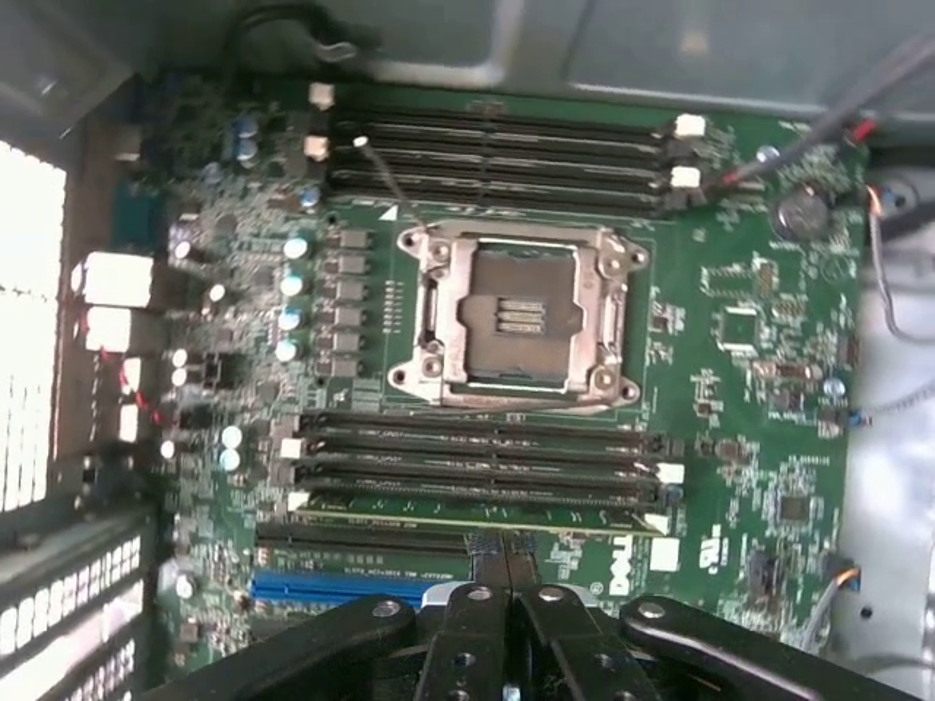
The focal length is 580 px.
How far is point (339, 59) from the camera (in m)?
0.225
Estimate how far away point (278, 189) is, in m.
0.236
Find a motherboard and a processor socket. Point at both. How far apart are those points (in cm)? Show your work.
Motherboard: pixel (465, 313), depth ≈ 23.4 cm
Processor socket: pixel (520, 303), depth ≈ 23.6 cm
Gap across the image ≈ 2.3 cm
Depth gap = 23.6 - 23.4 = 0.2 cm
Straight-line distance = sqrt(gap across the image^2 + depth gap^2) = sqrt(2.3^2 + 0.2^2) = 2.3 cm
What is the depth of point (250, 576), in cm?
23.7
